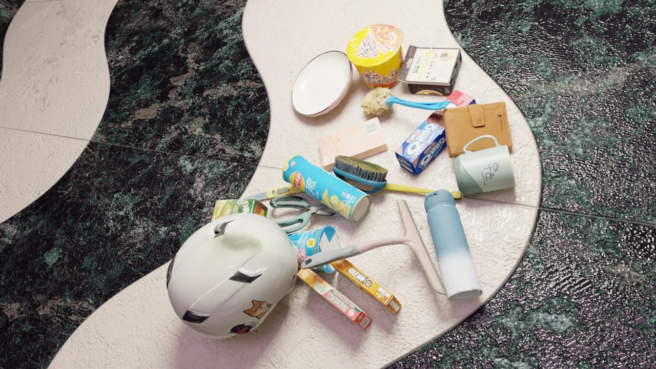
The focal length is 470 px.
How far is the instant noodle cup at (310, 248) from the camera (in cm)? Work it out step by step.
Opposite edges: (291, 240), (340, 241)
Actual size across the view ≈ 10.4 cm
Size in pixels = √((340 - 291)² + (241 - 240)²) = 49 px
Distance = focal length × actual size / size in pixels = 470 × 10.4 / 49 = 99.8 cm
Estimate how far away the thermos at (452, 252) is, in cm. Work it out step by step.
Opposite edges: (434, 191), (467, 300)
Actual size across the view ≈ 21.9 cm
Size in pixels = √((467 - 434)² + (300 - 191)²) = 114 px
Distance = focal length × actual size / size in pixels = 470 × 21.9 / 114 = 90.3 cm
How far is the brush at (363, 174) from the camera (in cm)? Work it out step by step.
Opposite edges: (333, 166), (386, 184)
Actual size across the view ≈ 12.6 cm
Size in pixels = √((386 - 333)² + (184 - 166)²) = 56 px
Distance = focal length × actual size / size in pixels = 470 × 12.6 / 56 = 105.8 cm
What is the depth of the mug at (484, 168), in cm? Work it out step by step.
Opposite edges: (454, 169), (510, 159)
Actual size across the view ≈ 11.5 cm
Size in pixels = √((510 - 454)² + (169 - 159)²) = 57 px
Distance = focal length × actual size / size in pixels = 470 × 11.5 / 57 = 94.8 cm
